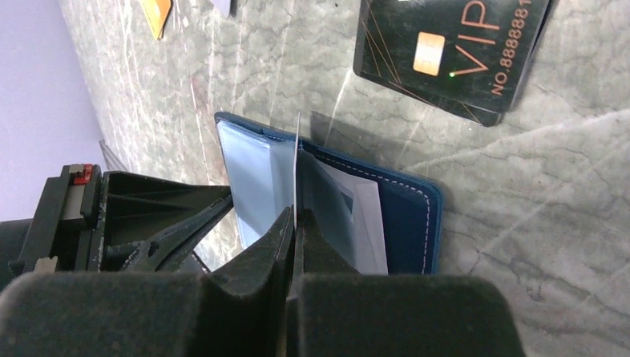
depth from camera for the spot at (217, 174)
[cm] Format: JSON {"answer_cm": 26.8}
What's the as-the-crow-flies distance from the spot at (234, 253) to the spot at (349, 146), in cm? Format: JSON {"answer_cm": 19.3}
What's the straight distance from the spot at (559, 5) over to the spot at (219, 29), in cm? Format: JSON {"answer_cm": 16.4}
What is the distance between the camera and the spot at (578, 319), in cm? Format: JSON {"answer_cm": 9.6}
